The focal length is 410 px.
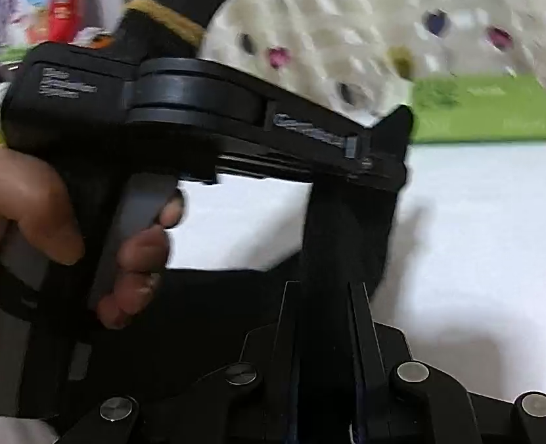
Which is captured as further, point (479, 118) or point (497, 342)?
point (479, 118)

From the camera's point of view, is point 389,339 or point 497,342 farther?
point 497,342

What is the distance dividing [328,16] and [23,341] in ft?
2.20

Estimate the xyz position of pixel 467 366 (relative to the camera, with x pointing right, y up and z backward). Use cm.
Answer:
(12.8, -10.0, -23.8)

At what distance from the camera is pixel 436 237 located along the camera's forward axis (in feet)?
1.14

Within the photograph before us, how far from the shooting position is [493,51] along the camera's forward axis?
1.926 feet

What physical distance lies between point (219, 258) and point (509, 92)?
43.2 centimetres

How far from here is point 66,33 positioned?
29.19 inches

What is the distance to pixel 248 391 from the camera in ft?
0.25

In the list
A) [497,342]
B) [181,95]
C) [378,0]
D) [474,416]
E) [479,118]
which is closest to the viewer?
[474,416]

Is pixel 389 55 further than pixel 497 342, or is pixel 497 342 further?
pixel 389 55

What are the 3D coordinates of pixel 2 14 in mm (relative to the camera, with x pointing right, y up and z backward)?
(-752, 529, -807)

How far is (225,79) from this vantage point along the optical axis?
0.320ft

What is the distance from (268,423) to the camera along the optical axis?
0.07m

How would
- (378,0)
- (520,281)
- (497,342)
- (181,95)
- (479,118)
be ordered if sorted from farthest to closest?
(378,0) → (479,118) → (520,281) → (497,342) → (181,95)

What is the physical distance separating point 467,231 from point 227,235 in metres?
0.24

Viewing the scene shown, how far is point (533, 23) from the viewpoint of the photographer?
1.715 feet

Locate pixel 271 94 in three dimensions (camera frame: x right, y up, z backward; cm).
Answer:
(-0.1, 3.5, -10.7)

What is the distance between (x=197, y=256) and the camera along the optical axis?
16.11 inches

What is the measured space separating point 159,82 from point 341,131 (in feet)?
0.19

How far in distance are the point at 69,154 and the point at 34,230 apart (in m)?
0.02

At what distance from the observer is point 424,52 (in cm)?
63.3
